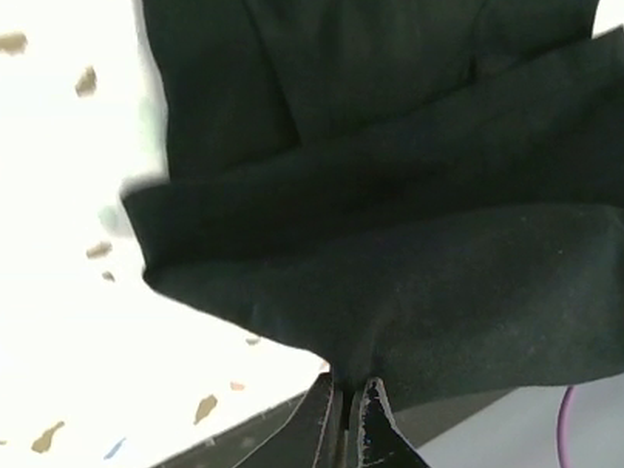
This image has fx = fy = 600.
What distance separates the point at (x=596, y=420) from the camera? ~63.1 centimeters
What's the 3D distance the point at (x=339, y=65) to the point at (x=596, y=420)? ~56.5 centimeters
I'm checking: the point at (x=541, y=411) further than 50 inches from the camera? no
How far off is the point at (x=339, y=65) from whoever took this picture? ~24.7 centimeters
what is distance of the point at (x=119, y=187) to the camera ~23.6 centimeters
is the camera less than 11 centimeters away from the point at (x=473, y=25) no
